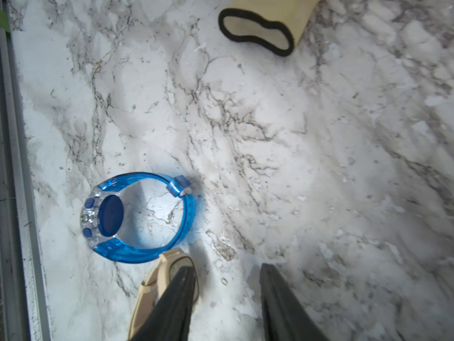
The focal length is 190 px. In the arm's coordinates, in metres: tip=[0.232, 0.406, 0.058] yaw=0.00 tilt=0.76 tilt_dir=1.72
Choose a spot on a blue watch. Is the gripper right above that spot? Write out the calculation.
Blue watch: at (102, 214)
Going straight down, the gripper lands at: (231, 262)
Gap right in the picture: about -0.090 m
Gap up in the picture: about 0.031 m
Picture right, in the arm's axes = (cos(yaw), sin(yaw)) = (cos(0.00), sin(0.00)) = (1.000, 0.000)
Picture up, in the arm's axes = (-sin(yaw), cos(yaw)) = (0.000, 1.000)
Move = gap right * picture right + gap up * picture up = -0.090 * (1.000, 0.000) + 0.031 * (0.000, 1.000) = (-0.090, 0.031) m
Target = tip + move = (0.232, 0.406) + (-0.090, 0.031) = (0.142, 0.437) m
Distance to move = sqrt((-0.090)^2 + 0.031^2) = 0.095 m
Lined up (within 0.02 m)? 0.095 >= 0.02, so no
